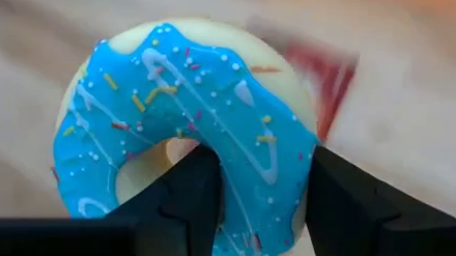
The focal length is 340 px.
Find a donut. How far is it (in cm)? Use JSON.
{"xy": [187, 80], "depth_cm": 8.5}
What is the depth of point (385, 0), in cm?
30.9
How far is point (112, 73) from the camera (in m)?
0.089
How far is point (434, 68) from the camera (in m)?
0.282
